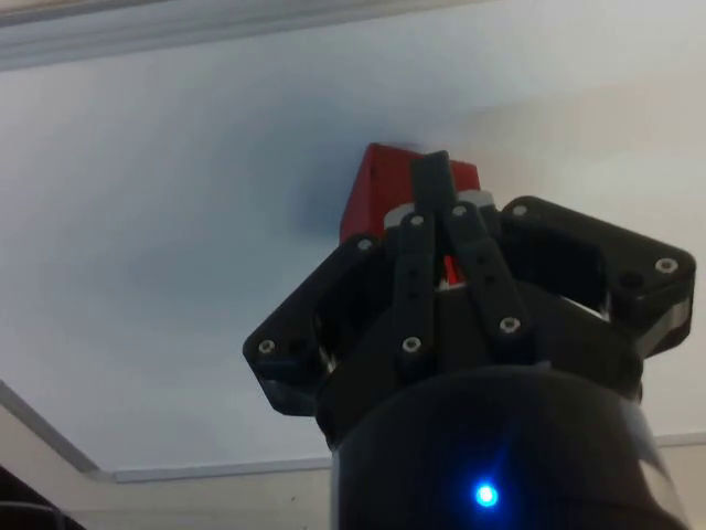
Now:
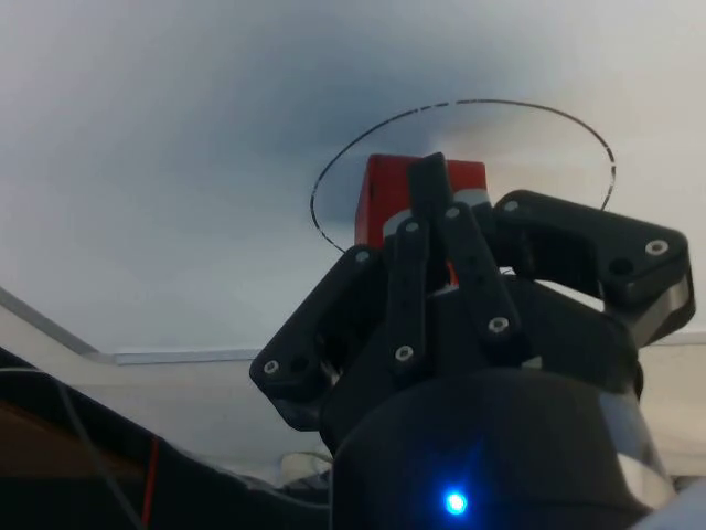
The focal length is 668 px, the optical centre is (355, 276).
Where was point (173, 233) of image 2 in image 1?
[187, 338]
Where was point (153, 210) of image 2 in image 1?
[172, 316]
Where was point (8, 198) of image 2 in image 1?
[48, 307]
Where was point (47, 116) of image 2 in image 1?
[96, 233]
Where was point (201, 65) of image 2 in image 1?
[224, 189]
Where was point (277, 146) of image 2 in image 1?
[280, 255]
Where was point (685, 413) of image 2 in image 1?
out of view
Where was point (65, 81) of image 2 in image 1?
[115, 203]
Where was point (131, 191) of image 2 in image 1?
[155, 298]
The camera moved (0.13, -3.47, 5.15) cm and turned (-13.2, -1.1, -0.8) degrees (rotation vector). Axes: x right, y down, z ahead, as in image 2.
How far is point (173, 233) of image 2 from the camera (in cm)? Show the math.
Match in image 1: (187, 338)
Lens distortion: small
Without the rotation = (187, 338) rotated by (13.2, 1.1, 0.8) degrees = (200, 181)
Parallax in y = 181 − 233 = -52 px
Pixels from centre = 181 − 276 = -95 px
Depth = (focal length × move down − pixels from centre × move ahead) ÷ parallax = (668 × (-3.47) − (-95) × 5.15) ÷ (-52) = (-2317.96 − (-489.25)) ÷ (-52) = -1828.71 ÷ (-52) = 35.2 cm
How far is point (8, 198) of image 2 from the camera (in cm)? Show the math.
Match in image 1: (48, 307)
Lens distortion: small
Without the rotation = (48, 307) rotated by (13.2, 1.1, 0.8) degrees = (59, 148)
Parallax in x = 59 − 8 = 51 px
Pixels from centre = 59 − 355 = -296 px
Depth = (focal length × move right − pixels from centre × move ahead) ÷ parallax = (668 × 0.13 − (-296) × 5.15) ÷ 51 = (86.84 − (-1524.4)) ÷ 51 = 1611.24 ÷ 51 = 31.6 cm
